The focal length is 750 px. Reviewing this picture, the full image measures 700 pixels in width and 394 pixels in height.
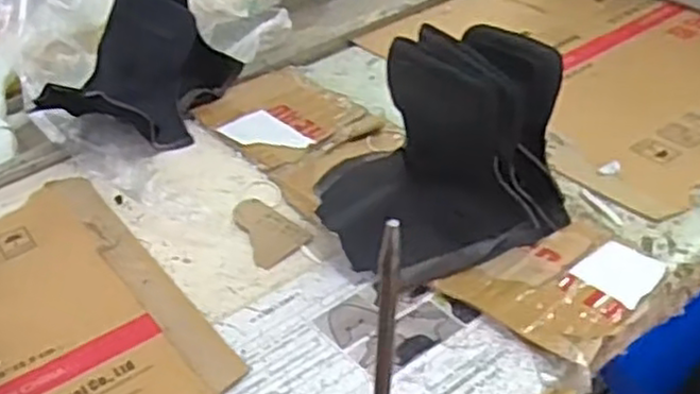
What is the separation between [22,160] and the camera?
807 mm

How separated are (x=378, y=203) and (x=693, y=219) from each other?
0.29m

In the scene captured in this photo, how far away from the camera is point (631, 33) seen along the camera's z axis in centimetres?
104.5

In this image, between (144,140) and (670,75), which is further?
(670,75)

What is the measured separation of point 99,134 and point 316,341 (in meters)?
0.39

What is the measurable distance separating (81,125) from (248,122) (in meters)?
0.20

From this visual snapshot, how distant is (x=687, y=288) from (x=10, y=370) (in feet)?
1.88

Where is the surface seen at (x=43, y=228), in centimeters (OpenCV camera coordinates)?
(-31.1, 3.2, 72.8)

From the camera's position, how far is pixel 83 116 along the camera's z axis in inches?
34.80

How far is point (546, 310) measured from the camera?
0.62 metres

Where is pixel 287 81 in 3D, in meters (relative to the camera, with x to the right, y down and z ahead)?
(-0.081, -0.145, 0.949)

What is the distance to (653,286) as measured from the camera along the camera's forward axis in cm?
65.0

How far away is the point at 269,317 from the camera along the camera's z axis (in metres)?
0.63

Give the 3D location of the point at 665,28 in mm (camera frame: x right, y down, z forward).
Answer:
(404, -218, 1058)

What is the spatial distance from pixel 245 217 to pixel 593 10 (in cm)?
63.6

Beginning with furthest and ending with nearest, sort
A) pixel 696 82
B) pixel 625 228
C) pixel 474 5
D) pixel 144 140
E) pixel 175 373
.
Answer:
pixel 474 5
pixel 696 82
pixel 144 140
pixel 625 228
pixel 175 373

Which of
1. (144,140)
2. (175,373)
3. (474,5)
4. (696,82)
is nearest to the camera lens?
(175,373)

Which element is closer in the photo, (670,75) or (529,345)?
(529,345)

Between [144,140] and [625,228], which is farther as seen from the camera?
[144,140]

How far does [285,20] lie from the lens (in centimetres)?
106.5

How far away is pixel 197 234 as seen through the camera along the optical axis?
2.342 feet

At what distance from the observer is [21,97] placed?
897 mm

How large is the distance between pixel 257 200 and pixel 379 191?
0.438 feet
